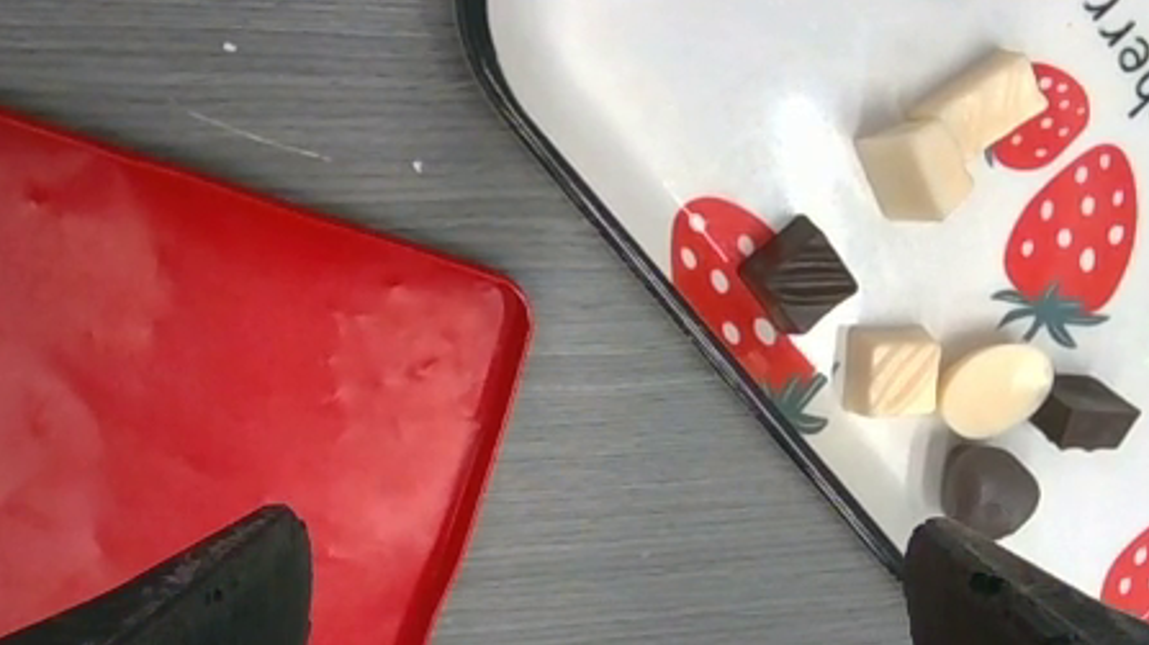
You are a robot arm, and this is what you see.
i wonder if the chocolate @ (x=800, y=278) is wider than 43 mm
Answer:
no
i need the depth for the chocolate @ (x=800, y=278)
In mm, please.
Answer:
321 mm
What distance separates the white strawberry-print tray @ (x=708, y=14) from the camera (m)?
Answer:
0.306 m
